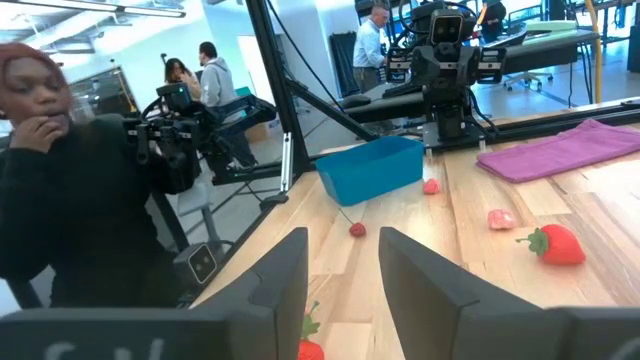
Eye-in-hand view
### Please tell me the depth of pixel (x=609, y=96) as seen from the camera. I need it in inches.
116.9 in

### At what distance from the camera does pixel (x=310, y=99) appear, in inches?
29.7 in

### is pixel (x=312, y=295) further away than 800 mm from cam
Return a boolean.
false

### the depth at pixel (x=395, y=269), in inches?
3.5 in

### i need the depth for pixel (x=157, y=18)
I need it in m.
3.584 m

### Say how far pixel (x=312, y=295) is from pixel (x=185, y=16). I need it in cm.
415.2 cm

